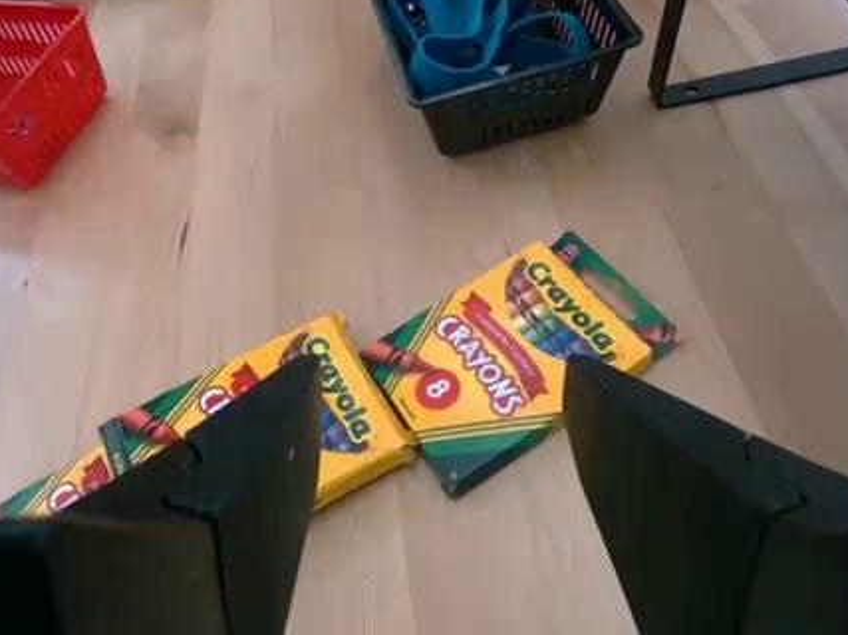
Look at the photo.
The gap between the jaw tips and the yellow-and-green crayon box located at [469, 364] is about six inches.
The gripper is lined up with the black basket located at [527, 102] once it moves two inches to the right and one inch up.
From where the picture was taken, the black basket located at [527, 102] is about twelve inches away.
